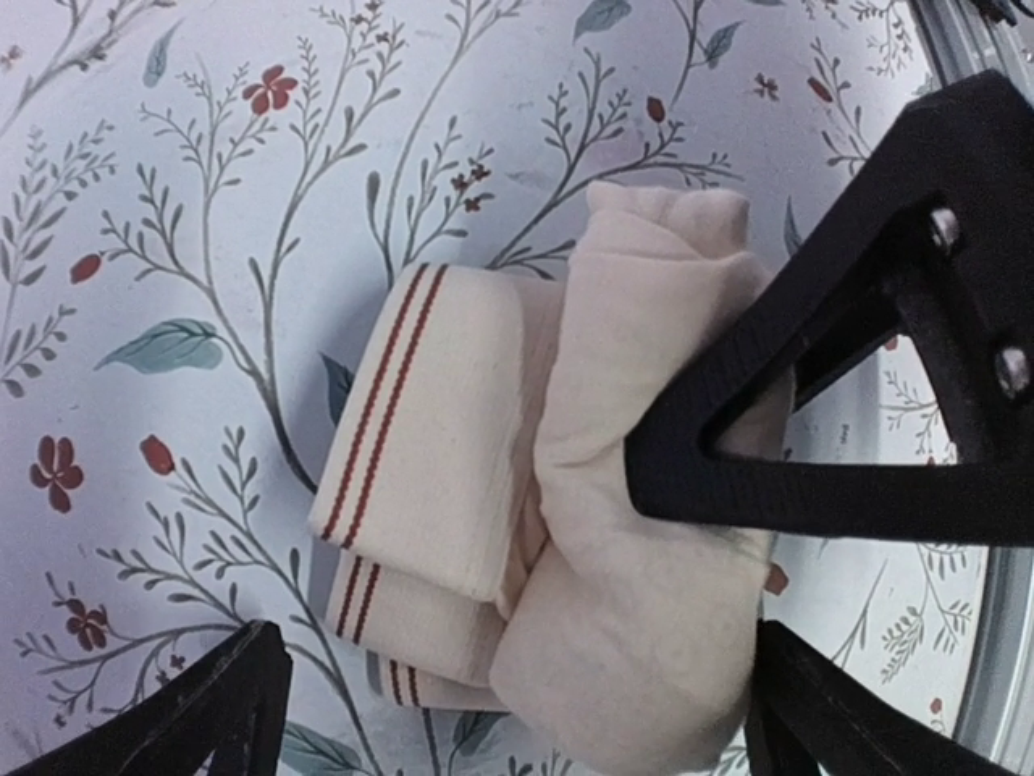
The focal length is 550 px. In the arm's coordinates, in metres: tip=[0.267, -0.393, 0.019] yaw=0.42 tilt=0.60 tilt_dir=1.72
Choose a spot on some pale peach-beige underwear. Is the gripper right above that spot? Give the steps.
Pale peach-beige underwear: at (640, 631)
Spot straight below the gripper: (513, 659)
Gap right in the image ≈ 0.015 m
Gap up in the image ≈ 0.012 m
Image right, in the arm's axes = (cos(yaw), sin(yaw)) = (cos(0.42), sin(0.42)) = (0.913, 0.408)
Image up, in the arm's axes = (-sin(yaw), cos(yaw)) = (-0.408, 0.913)
Move = gap right × image right + gap up × image up = 0.015 × (0.913, 0.408) + 0.012 × (-0.408, 0.913) = (0.009, 0.017) m
Target = tip + move = (0.267, -0.393) + (0.009, 0.017) = (0.276, -0.376) m
Distance to move = √(0.009² + 0.017²) = 0.019 m
Lined up (within 0.02 m)? 0.019 < 0.02, so yes
